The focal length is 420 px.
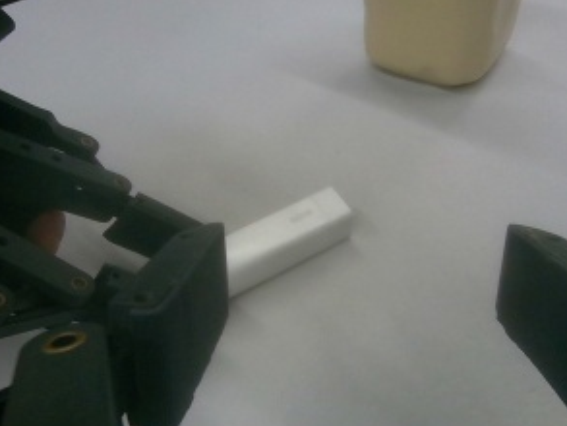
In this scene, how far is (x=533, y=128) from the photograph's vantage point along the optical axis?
0.23m

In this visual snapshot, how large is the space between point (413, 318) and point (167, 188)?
0.15 meters

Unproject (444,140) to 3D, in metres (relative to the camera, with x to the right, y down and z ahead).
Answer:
(0.092, -0.041, 0.233)

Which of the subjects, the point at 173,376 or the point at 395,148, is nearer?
the point at 173,376

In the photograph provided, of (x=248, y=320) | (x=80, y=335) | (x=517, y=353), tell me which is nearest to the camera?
(x=80, y=335)

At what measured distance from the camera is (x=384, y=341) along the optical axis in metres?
0.16

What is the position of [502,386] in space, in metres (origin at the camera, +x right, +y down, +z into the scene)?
(0.079, 0.062, 0.142)

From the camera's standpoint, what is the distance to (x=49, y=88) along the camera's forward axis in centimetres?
32.8

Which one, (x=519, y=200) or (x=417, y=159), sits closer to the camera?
(x=519, y=200)

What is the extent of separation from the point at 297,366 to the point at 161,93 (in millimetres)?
222

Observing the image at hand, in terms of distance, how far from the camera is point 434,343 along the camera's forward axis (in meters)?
0.16

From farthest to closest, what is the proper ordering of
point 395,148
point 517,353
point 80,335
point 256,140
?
1. point 256,140
2. point 395,148
3. point 517,353
4. point 80,335

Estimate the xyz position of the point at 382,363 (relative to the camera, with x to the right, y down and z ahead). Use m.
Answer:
(0.038, 0.057, 0.156)

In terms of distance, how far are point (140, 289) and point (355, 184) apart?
162 mm

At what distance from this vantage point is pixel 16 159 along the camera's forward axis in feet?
0.51

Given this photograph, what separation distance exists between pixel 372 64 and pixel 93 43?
0.24 metres

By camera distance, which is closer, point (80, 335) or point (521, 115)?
point (80, 335)

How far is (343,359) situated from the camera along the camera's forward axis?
6.26 inches

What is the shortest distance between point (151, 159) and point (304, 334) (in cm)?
14.7

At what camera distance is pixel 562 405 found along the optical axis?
13.5 centimetres

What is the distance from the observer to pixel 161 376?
0.226 ft

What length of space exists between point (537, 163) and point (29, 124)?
0.23 m

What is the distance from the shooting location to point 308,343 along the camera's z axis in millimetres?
166
